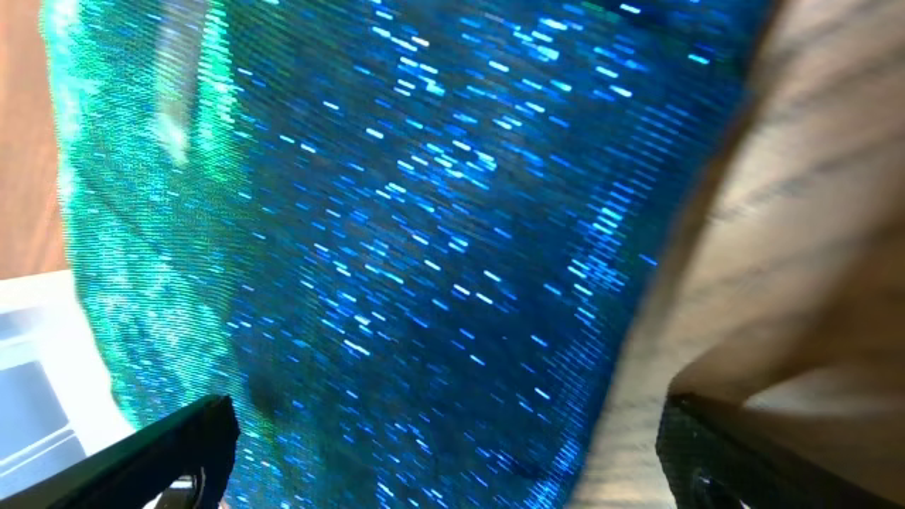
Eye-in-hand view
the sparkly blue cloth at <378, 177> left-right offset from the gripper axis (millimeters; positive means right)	-18
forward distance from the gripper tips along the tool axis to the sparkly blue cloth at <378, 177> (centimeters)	4
